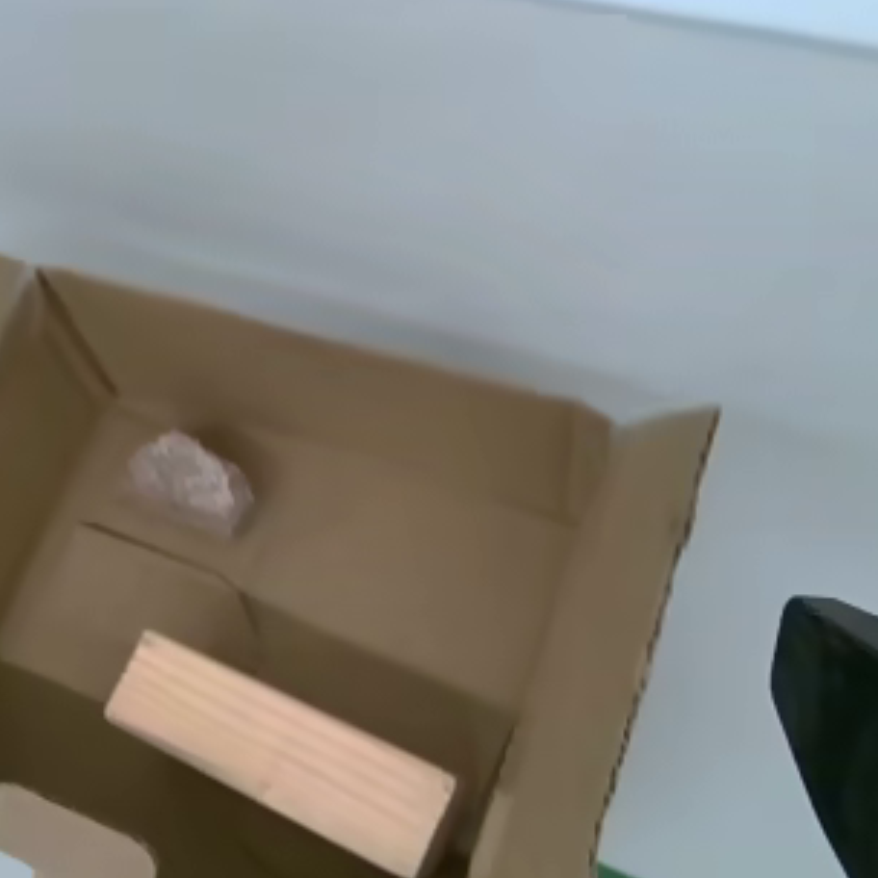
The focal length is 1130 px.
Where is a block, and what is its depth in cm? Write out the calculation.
Position in the image: (319, 769)
Edges: (125, 675), (443, 834)
Apparent size = √((443 − 125)² + (834 − 675)²) = 356 px
Physical size ≈ 12.3 cm
Depth = focal length × physical size ÷ apparent size = 1130 × 12.3 ÷ 356 = 39.0 cm
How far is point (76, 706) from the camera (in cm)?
47.0
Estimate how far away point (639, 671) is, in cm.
26.6
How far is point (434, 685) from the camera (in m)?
0.446
